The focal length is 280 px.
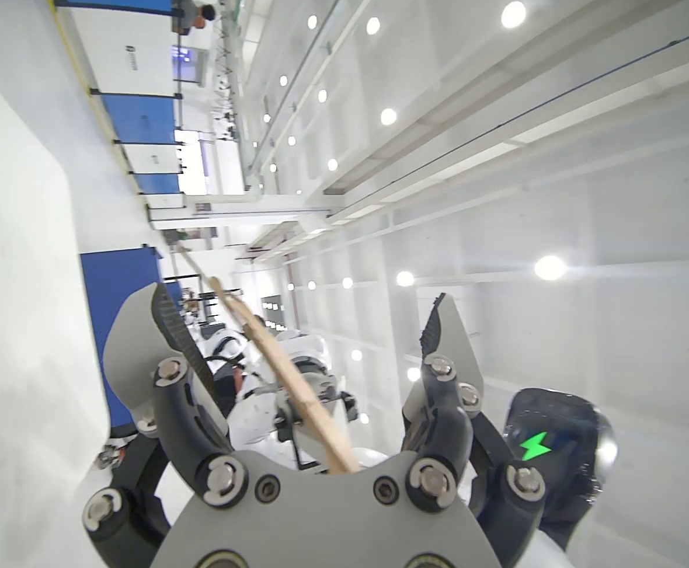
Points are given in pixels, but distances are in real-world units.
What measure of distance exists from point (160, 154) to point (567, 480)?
6.214 m

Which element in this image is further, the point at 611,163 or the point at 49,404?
the point at 611,163

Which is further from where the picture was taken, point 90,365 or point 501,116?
point 501,116

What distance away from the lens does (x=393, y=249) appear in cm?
534.1

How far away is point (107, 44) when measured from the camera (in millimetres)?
2602

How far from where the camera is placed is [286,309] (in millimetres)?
7876

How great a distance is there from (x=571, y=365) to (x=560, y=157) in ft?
7.567

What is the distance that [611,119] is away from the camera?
2.643m

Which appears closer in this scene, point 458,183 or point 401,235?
point 458,183

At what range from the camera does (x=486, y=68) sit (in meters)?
3.307

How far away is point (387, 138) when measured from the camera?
462.0 centimetres

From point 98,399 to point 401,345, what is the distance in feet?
17.275

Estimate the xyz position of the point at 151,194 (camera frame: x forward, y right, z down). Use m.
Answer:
(5.913, -4.309, -2.010)

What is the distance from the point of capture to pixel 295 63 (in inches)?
211.64

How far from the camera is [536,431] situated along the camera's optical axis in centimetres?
48.4

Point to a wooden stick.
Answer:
[289, 383]

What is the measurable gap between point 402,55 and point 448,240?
289.9 cm

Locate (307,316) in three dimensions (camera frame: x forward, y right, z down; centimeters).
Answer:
(811.6, -108.1, 95.9)
